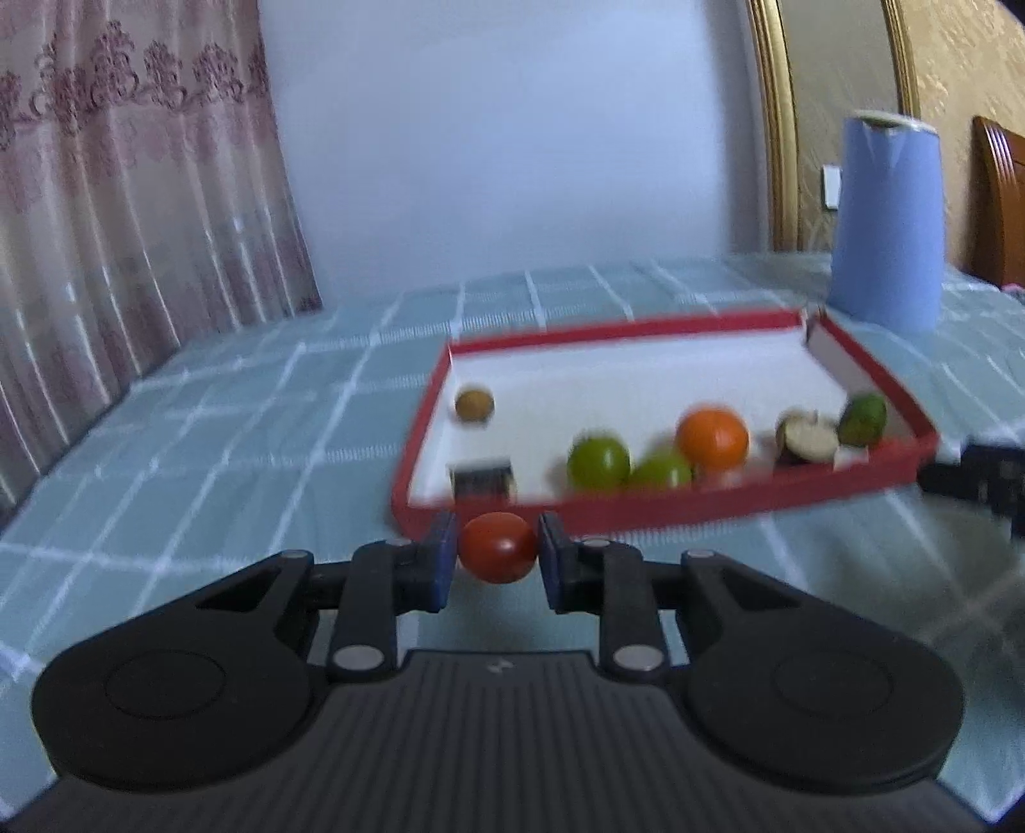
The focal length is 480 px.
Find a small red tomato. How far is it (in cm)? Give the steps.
Position in the image: (498, 546)
Edge pixels: (498, 512), (498, 584)
Apparent size = 584 − 512 = 72 px
Actual size ≈ 2.2 cm
Depth = focal length × actual size ÷ apparent size = 480 × 2.2 ÷ 72 = 14.7 cm
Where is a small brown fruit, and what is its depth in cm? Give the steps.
Position in the image: (475, 404)
Edge pixels: (455, 406), (494, 406)
Apparent size = 494 − 455 = 39 px
Actual size ≈ 2.6 cm
Depth = focal length × actual size ÷ apparent size = 480 × 2.6 ÷ 39 = 32.0 cm
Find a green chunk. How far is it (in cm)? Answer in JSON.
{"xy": [863, 420], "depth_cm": 22.5}
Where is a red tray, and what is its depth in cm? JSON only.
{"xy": [641, 510], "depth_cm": 21.1}
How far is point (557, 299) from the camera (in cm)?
54.1
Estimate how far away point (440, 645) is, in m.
0.187
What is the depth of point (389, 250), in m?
1.196
